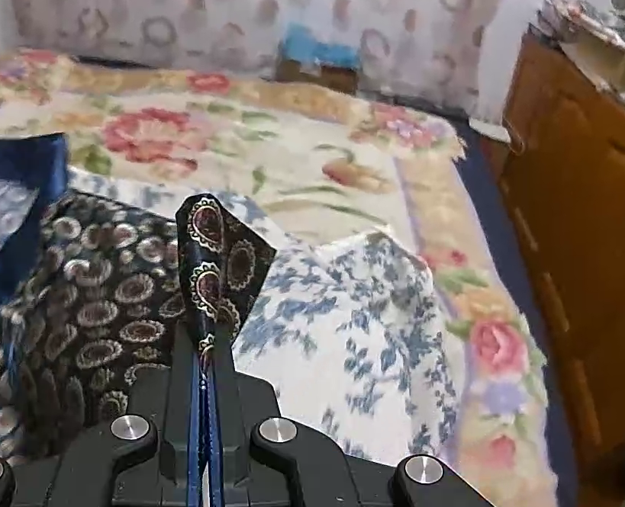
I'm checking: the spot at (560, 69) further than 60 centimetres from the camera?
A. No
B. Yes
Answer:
B
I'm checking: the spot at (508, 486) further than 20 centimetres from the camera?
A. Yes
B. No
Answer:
A
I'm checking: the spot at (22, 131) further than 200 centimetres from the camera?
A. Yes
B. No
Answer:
B
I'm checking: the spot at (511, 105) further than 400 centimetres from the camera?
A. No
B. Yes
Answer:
A
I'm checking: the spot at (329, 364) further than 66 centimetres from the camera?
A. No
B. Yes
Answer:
A
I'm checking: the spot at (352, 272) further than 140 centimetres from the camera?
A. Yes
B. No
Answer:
B
